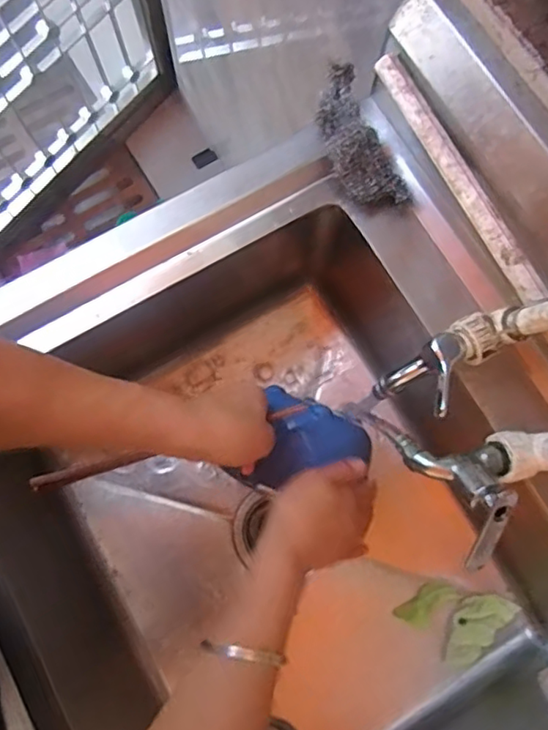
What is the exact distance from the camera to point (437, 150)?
460mm

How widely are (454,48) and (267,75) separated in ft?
3.589

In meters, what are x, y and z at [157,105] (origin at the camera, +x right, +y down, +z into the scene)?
(-0.282, -0.631, 1.365)

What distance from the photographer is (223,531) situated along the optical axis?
0.701 m

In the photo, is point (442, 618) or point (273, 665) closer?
point (273, 665)

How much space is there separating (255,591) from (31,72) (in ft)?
3.345

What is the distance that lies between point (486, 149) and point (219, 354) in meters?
0.399

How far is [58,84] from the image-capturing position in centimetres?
141.9

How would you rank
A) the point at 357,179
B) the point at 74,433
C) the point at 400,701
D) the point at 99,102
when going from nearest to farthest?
the point at 74,433, the point at 357,179, the point at 400,701, the point at 99,102

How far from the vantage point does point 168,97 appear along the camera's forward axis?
136.7 cm

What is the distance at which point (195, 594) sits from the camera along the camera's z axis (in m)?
0.682

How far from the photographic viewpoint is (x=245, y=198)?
53.4 cm

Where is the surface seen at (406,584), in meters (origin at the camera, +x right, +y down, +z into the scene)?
(0.157, 0.258, 0.699)

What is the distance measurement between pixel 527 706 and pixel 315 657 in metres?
0.222

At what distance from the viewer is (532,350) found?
1.665 ft

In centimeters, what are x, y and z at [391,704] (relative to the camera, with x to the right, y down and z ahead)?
(12.9, 37.2, 66.1)

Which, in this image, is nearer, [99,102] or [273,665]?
[273,665]

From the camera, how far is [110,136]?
133.6 centimetres

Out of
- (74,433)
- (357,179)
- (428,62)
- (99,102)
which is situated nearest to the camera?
(74,433)

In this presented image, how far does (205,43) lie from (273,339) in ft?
2.997

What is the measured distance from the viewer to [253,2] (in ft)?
4.045

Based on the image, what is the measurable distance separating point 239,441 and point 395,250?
24.1 centimetres
